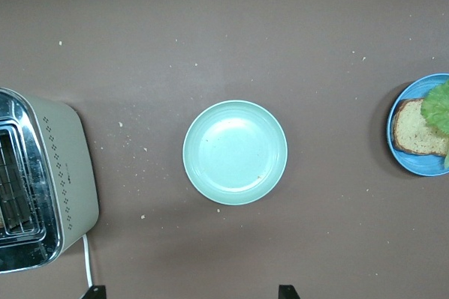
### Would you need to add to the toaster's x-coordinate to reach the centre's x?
Yes.

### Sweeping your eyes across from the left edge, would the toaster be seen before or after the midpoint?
Before.

